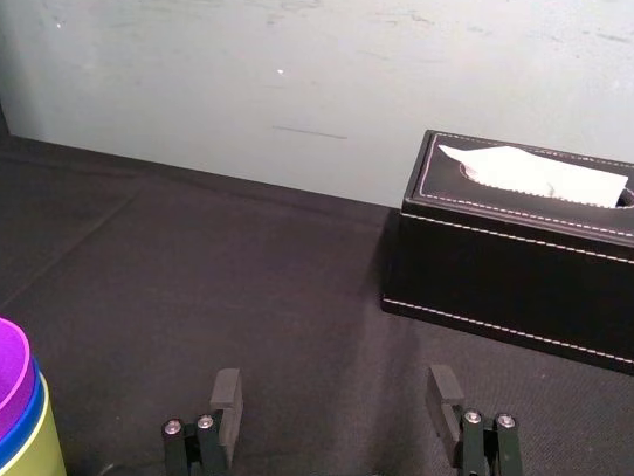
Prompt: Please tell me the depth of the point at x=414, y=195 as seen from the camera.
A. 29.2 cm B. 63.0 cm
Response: A.

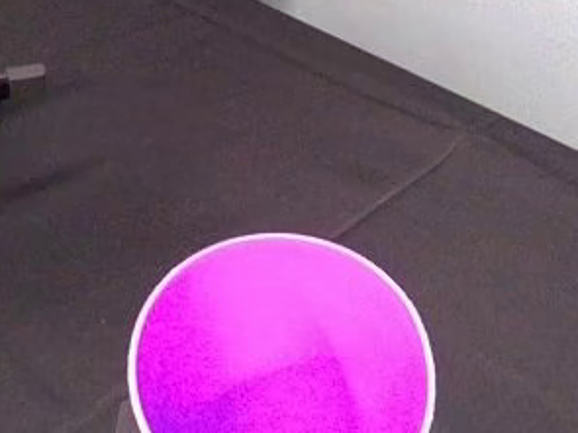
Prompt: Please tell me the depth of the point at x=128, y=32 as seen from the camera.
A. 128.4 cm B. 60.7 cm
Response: B.

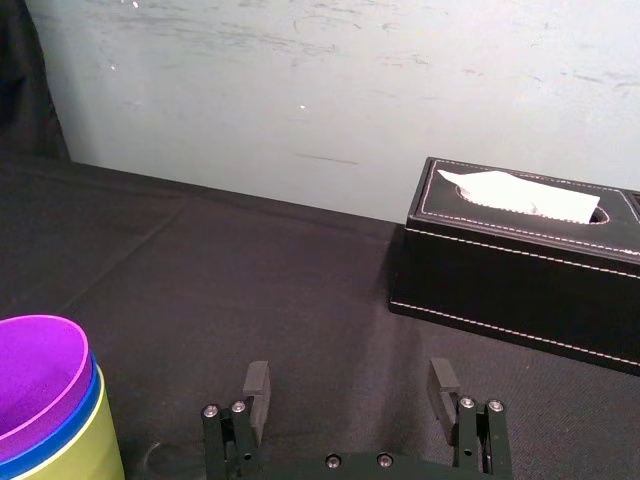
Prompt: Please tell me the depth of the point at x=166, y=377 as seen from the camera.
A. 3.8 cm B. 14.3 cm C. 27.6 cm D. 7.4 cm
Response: C.

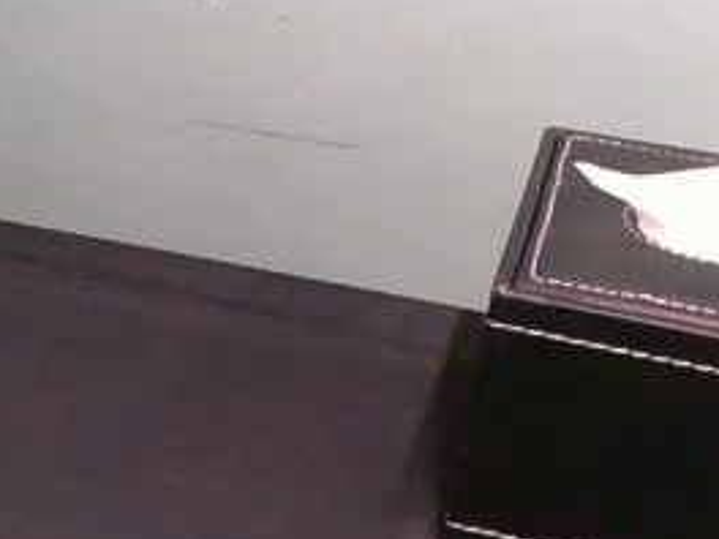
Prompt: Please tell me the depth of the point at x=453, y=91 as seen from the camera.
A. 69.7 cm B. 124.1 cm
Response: A.

